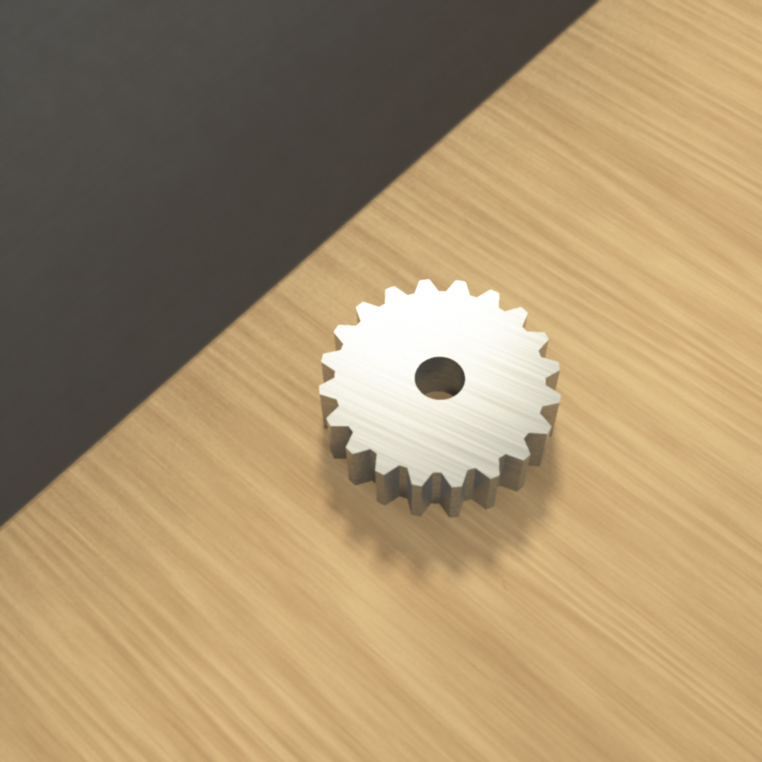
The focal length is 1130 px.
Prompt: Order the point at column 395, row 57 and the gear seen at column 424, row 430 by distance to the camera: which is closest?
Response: The gear seen at column 424, row 430

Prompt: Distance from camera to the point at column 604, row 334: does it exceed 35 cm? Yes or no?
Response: No

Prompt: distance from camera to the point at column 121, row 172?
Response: About 46.5 cm

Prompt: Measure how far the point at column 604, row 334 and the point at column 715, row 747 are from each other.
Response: About 10.1 cm

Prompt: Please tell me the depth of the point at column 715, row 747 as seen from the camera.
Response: About 22.9 cm

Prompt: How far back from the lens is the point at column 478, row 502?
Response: About 25.7 cm

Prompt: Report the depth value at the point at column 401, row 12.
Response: About 56.0 cm

